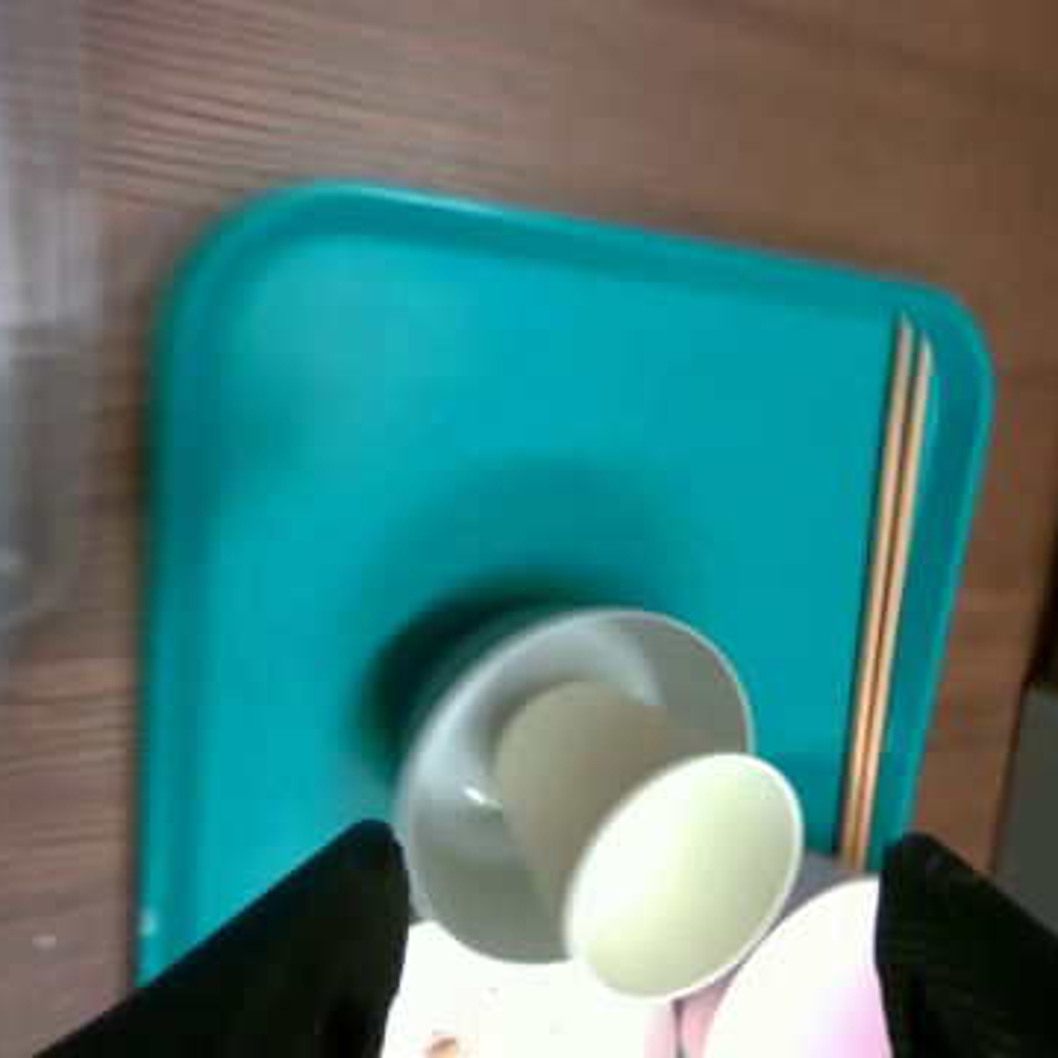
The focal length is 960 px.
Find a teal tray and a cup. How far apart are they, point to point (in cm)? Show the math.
Teal tray: at (509, 409), depth ≈ 30.5 cm
Cup: at (653, 821), depth ≈ 25.8 cm
Gap in the image plane ≈ 12.6 cm
Depth gap = 30.5 − 25.8 = 4.7 cm
Total distance = √(gap in the image plane² + depth gap²) = √(12.6² + 4.7²) = 13.4 cm
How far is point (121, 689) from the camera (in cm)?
27.2
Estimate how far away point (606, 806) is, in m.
0.255
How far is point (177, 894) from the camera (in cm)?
28.7
